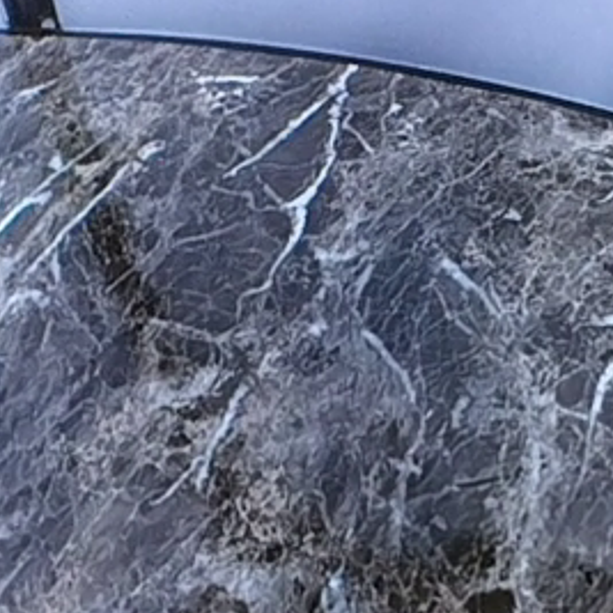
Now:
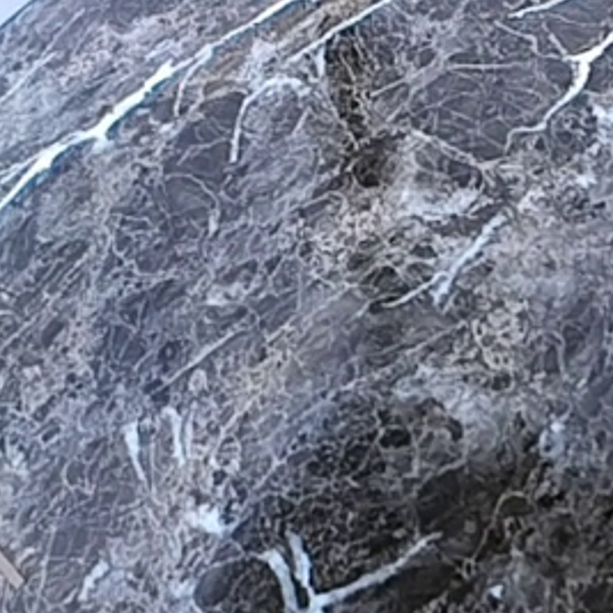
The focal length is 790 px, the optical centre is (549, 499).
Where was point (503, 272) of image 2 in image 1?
[256, 442]
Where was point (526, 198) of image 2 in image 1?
[264, 362]
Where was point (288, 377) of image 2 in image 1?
[80, 595]
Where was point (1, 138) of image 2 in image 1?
out of view
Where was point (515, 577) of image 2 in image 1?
out of view
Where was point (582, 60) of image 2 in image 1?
[297, 205]
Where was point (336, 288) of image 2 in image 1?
[106, 496]
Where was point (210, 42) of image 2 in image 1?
out of view
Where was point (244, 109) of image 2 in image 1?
out of view
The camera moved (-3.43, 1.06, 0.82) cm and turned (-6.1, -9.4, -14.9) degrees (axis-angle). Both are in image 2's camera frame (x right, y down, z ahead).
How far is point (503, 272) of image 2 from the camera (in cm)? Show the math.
Match in image 1: (256, 442)
Lens distortion: too large to triangulate
Depth by eye ≈ 28.8 cm
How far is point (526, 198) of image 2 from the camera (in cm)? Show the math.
Match in image 1: (264, 362)
Lens distortion: too large to triangulate
Depth by eye ≈ 30.1 cm
